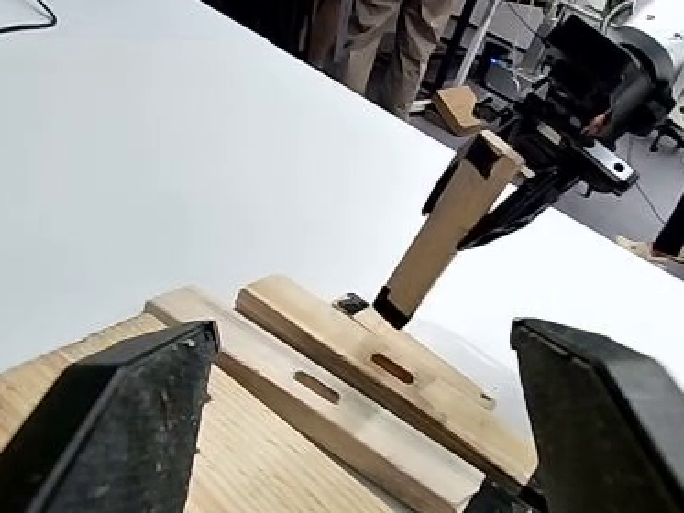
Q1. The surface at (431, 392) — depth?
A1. 32.6 cm.

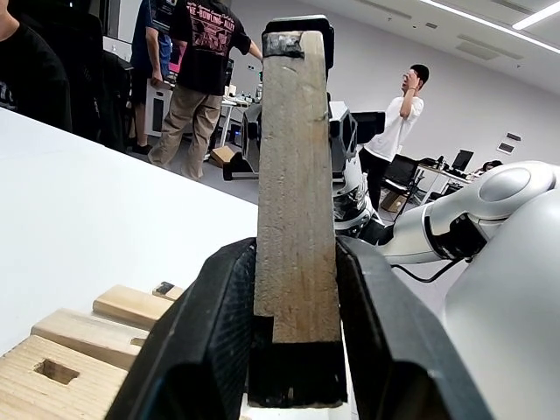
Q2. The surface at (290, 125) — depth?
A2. 11.3 cm.

